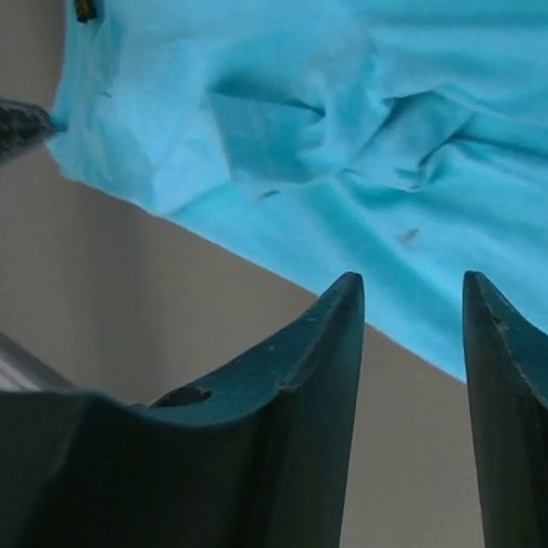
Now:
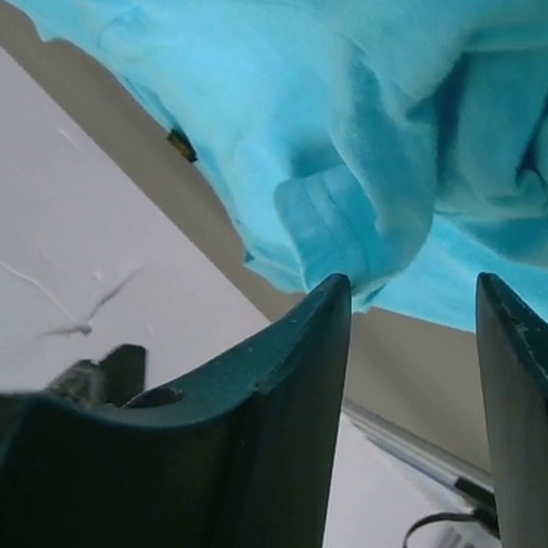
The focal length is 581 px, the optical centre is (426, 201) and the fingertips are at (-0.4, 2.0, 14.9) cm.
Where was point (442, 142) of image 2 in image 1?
[383, 124]
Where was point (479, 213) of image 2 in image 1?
[367, 176]
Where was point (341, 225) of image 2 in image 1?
[267, 141]
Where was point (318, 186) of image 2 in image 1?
[257, 109]
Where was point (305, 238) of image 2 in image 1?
[234, 136]
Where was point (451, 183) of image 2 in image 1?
[367, 151]
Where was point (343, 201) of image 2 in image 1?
[274, 127]
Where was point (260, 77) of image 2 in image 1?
[256, 14]
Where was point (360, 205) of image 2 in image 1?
[287, 135]
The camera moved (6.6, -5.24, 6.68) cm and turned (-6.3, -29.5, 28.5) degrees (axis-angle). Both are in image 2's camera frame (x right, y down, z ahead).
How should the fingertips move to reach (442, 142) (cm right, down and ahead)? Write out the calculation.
Same point in image 1: (383, 124)
Lens distortion: small
With the camera's turn undone = (383, 124) rotated by (6.3, 29.5, -28.5) degrees = (634, 4)
Parallax in x = 634 − 442 = 192 px
Pixels from centre = 634 − 426 = 208 px
Depth = (focal length × move right − pixels from centre × move ahead) / parallax = (581 × 6.6 − 208 × 6.68) / 192 = (3834.6 − 1389.44) / 192 = 2445.16 / 192 = 12.7 cm
Right of the camera = (x − centre x) × depth / focal length = (442 − 426) × 12.7 / 581 = 0.3 cm
Down from the camera = (y − centre y) × depth / focal length = (142 − 201) × 12.7 / 581 = -1.3 cm
Offset = (right, down, depth) − fingertips = (0.3, -1.3, 12.7) − (-0.4, 2.0, 14.9) = (0.7, -3.3, -2.2) cm
Would closing now pinch that exact spot? no
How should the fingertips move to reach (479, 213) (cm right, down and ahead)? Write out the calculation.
Same point in image 1: (367, 176)
Lens distortion: small
With the camera's turn undone = (367, 176) rotated by (6.3, 29.5, -28.5) degrees = (646, 64)
Parallax in x = 646 − 479 = 167 px
Pixels from centre = 646 − 426 = 220 px
Depth = (focal length × move right − pixels from centre × move ahead) / parallax = (581 × 6.6 − 220 × 6.68) / 167 = (3834.6 − 1469.6) / 167 = 2365 / 167 = 14.2 cm
Right of the camera = (x − centre x) × depth / focal length = (479 − 426) × 14.2 / 581 = 1.3 cm
Down from the camera = (y − centre y) × depth / focal length = (213 − 201) × 14.2 / 581 = 0.3 cm
Offset = (right, down, depth) − fingertips = (1.3, 0.3, 14.2) − (-0.4, 2.0, 14.9) = (1.7, -1.7, -0.7) cm
Would closing now pinch that exact spot? maybe
